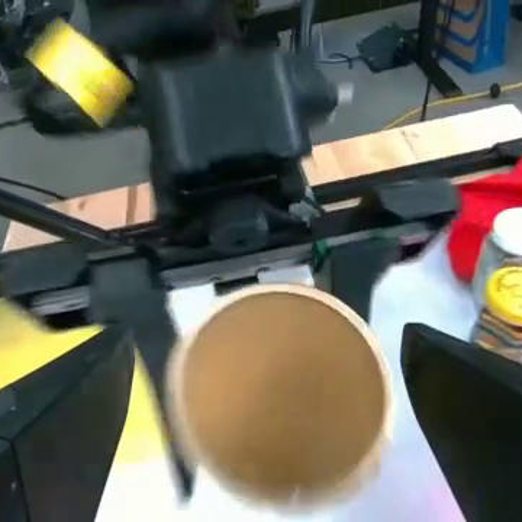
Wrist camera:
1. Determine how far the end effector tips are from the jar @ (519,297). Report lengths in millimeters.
It's 307 millimetres.
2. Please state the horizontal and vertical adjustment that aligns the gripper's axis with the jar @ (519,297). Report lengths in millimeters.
Move 202 millimetres right and 88 millimetres down.
